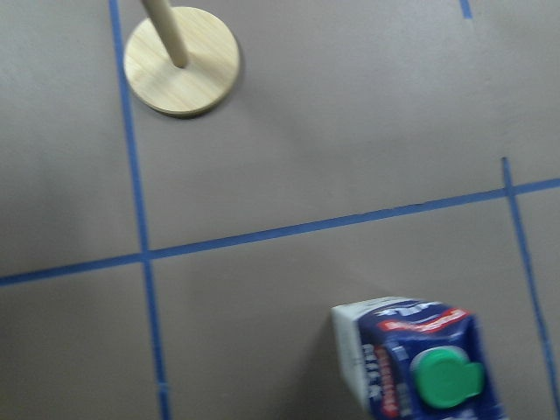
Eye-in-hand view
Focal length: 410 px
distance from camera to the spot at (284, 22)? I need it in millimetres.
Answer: 395mm.
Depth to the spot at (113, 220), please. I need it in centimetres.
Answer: 37.5cm.
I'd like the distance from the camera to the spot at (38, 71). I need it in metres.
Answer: 0.382m.
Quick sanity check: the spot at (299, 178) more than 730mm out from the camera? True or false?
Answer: False.
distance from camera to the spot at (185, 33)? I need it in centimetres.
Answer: 38.7cm.
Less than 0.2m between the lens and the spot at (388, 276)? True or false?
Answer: False.
